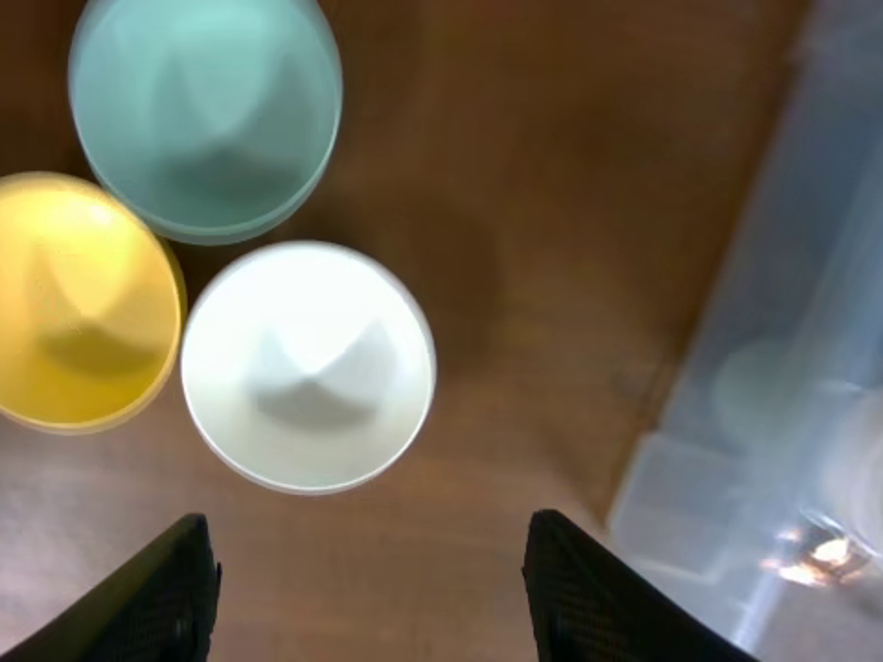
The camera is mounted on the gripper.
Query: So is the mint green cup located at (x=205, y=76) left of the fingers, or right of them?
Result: left
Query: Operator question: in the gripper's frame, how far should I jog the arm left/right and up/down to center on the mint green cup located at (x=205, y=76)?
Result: 0.087 metres to the left; 0.057 metres up
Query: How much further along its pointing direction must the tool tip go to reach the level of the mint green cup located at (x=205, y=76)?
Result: 0.252 metres
